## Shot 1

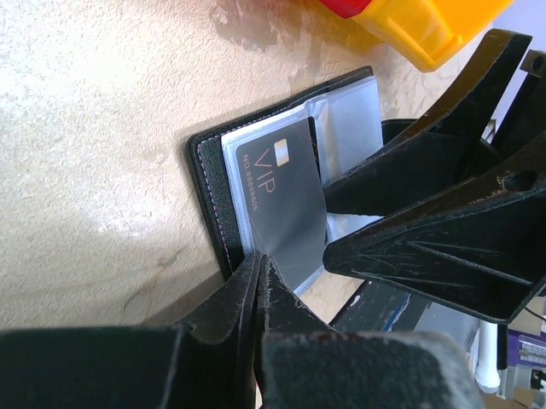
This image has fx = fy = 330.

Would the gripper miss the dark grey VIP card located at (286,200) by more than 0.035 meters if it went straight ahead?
No
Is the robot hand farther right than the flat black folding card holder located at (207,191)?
Yes
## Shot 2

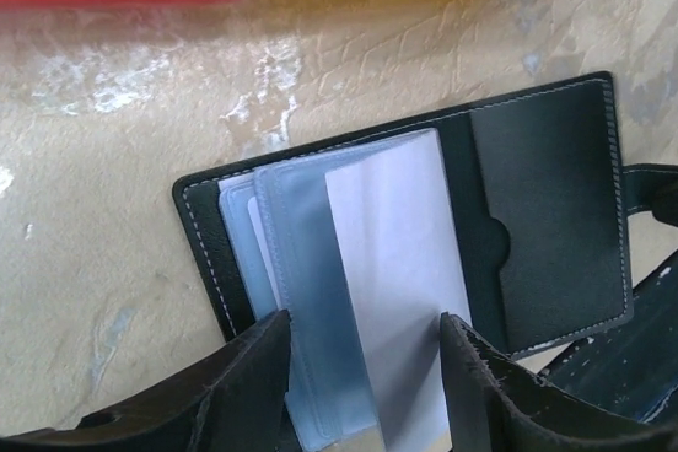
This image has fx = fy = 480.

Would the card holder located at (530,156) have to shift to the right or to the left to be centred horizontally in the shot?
Left
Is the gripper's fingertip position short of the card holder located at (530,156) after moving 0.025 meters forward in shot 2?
Yes
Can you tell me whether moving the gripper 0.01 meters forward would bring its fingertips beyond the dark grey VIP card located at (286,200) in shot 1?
No
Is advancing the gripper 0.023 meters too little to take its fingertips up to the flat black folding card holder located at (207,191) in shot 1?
No
